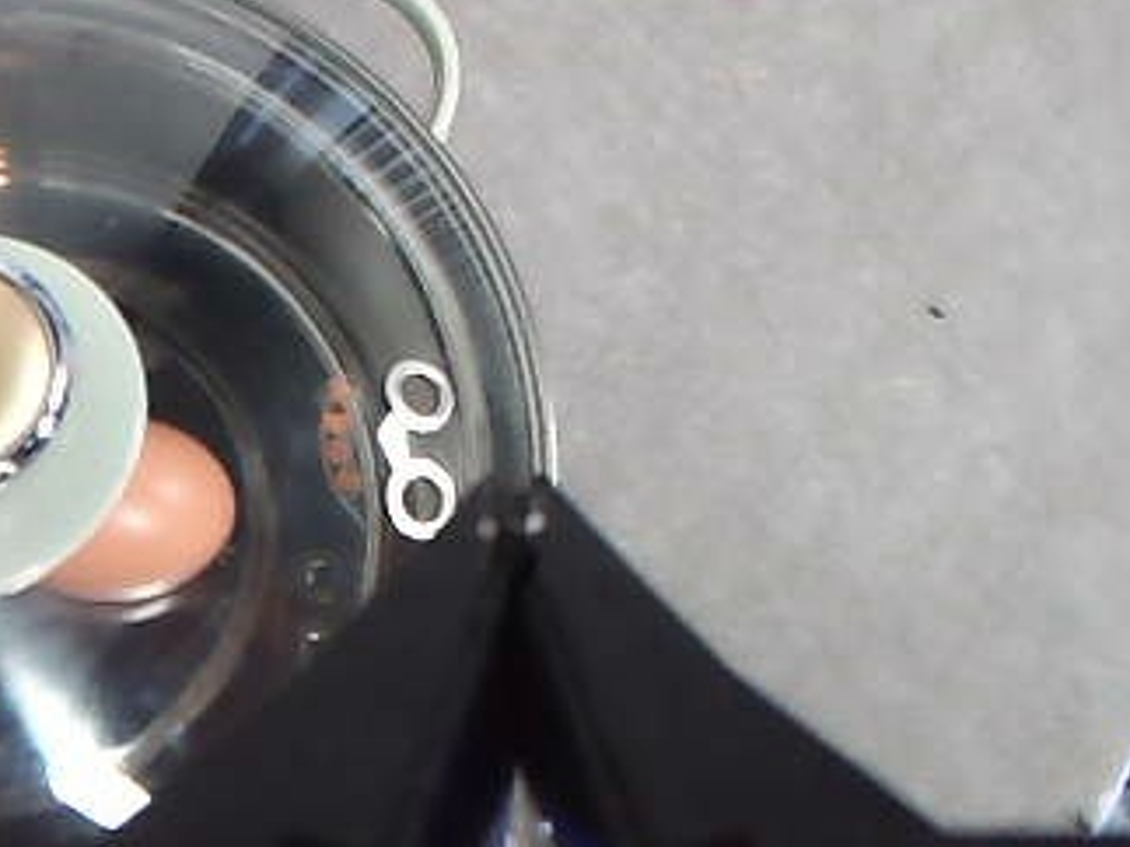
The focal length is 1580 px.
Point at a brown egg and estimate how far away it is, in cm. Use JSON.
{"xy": [173, 523], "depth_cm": 35.1}
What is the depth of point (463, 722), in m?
0.10
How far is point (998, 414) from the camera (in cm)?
52.9
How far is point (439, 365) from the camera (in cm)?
36.2
